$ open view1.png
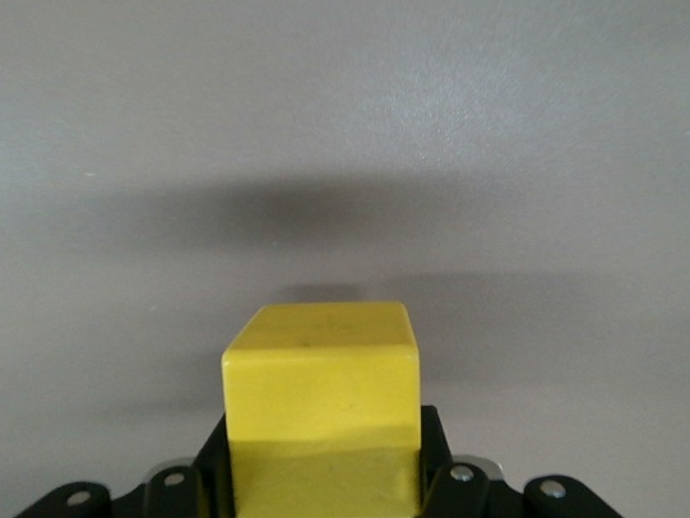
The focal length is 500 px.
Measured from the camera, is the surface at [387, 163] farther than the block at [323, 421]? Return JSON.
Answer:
{"result": true}
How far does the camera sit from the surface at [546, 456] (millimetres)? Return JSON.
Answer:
{"result_mm": 220}
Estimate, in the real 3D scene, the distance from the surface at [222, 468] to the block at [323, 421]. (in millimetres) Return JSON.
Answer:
{"result_mm": 28}
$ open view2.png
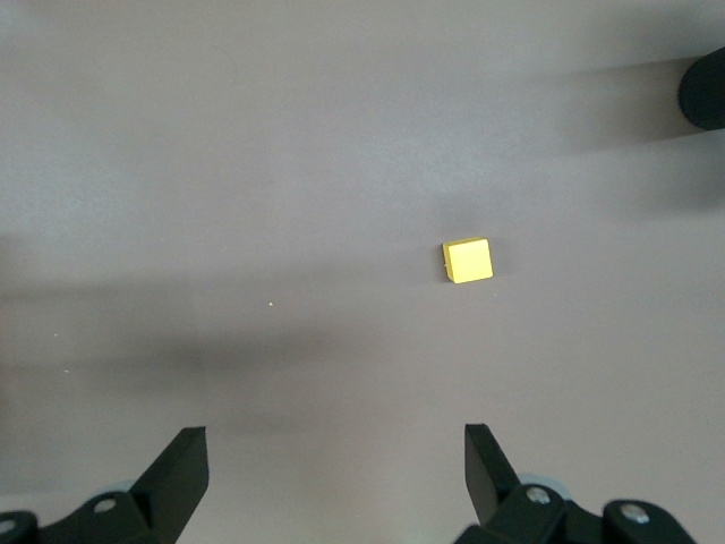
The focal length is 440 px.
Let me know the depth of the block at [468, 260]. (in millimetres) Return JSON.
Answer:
{"result_mm": 544}
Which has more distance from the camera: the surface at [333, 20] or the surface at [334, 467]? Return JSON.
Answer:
{"result": "surface at [334, 467]"}
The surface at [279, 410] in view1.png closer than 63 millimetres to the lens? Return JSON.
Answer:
{"result": false}
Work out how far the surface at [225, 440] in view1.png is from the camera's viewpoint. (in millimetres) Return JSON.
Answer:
{"result_mm": 137}
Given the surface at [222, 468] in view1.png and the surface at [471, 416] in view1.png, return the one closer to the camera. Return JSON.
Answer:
{"result": "surface at [222, 468] in view1.png"}
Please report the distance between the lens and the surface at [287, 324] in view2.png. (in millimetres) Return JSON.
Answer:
{"result_mm": 608}
